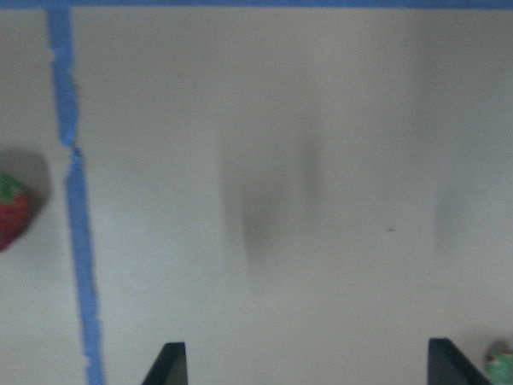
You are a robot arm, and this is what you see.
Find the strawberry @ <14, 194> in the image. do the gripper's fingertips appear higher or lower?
lower

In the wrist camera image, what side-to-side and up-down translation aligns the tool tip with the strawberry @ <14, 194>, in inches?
left: 4.8 inches; up: 2.4 inches

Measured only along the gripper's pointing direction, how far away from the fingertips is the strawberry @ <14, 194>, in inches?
0.4 inches

